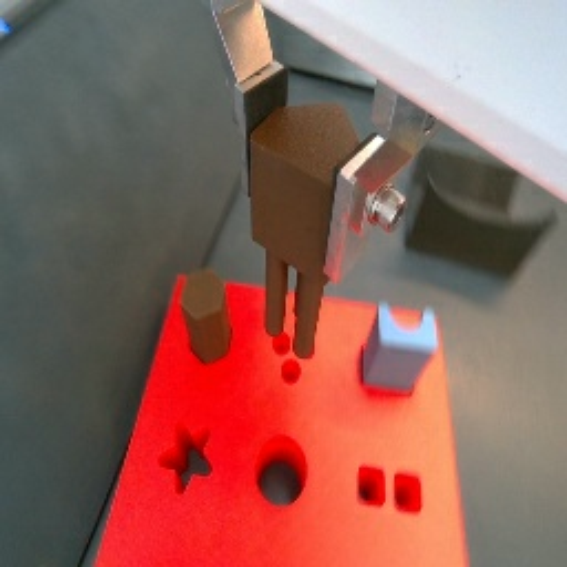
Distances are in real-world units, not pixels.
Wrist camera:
distance the spot at (532,196) and the spot at (151,147)
Tell me briefly.

46.6 centimetres

Looking at this photo, would you say the spot at (167,410) is nearer to the camera than the spot at (528,366)? (Y/N)

Y.

The spot at (220,339) closer than 63 centimetres to the lens? (Y/N)

Y.

Is the spot at (94,528) in front of the spot at (302,43), as seen from the camera? (Y/N)

Y.

Length of the straight line joining the spot at (220,339) and the spot at (167,410)? Tell me briefly.

5.6 centimetres

Which is the more distant of the spot at (151,147) and the spot at (532,196)? Tell me briefly.

The spot at (532,196).

Work out how far the spot at (528,366) is from the spot at (302,43). Answer in a sentence.

I'd say 44.8 centimetres.

